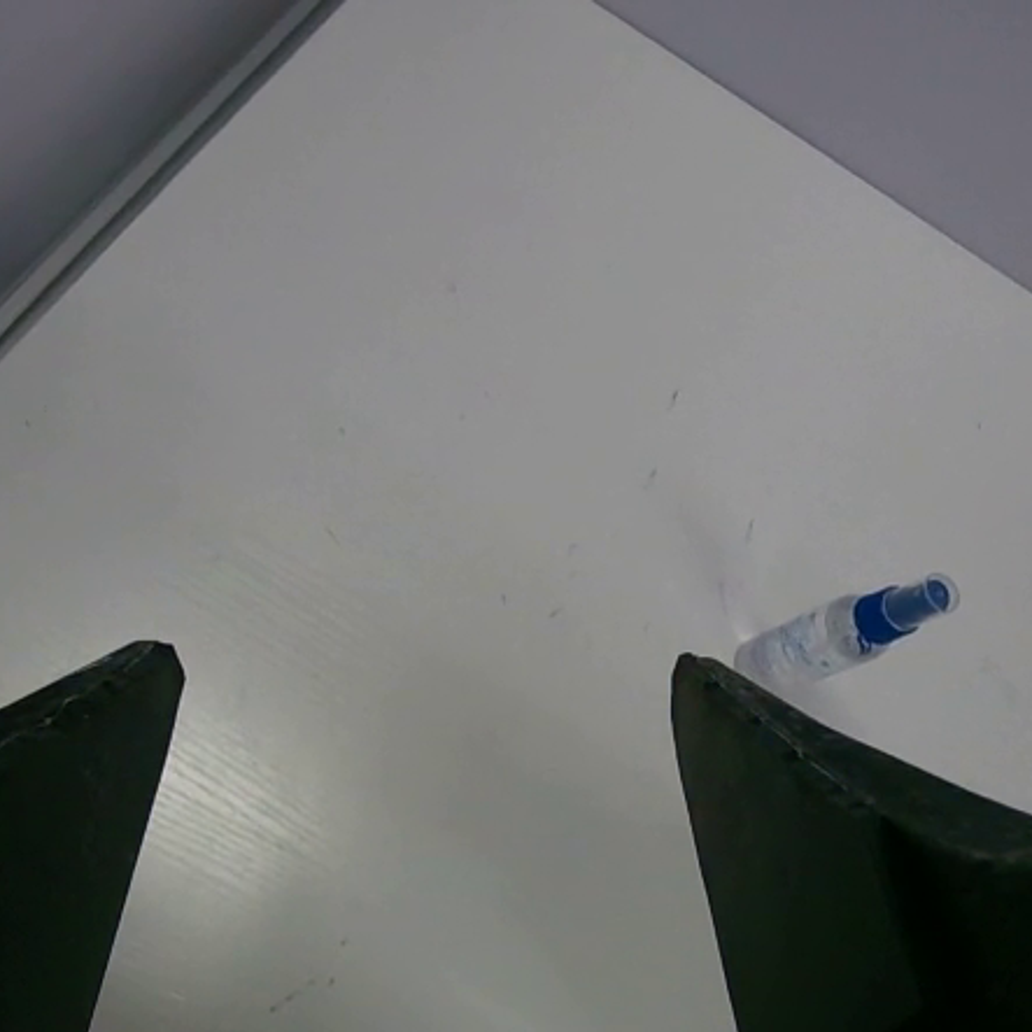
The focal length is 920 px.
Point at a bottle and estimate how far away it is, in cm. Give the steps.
Pixel: (842, 634)
Edge pixels: (835, 599), (859, 662)
Apparent size = sqrt((859 - 835)^2 + (662 - 599)^2) = 67 px
True size ≈ 3.0 cm
Distance from the camera = focal length * true size / apparent size = 920 * 3.0 / 67 = 41.2 cm
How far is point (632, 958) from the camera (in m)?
0.411
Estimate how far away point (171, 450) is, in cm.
43.2
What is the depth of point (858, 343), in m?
0.587
